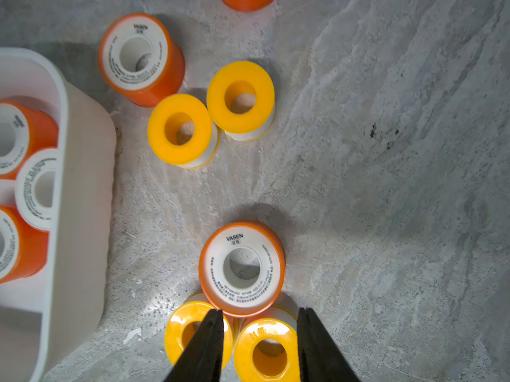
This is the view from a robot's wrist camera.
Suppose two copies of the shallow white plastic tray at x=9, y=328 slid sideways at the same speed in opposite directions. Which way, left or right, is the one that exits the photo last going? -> right
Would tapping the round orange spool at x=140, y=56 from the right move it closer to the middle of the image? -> no
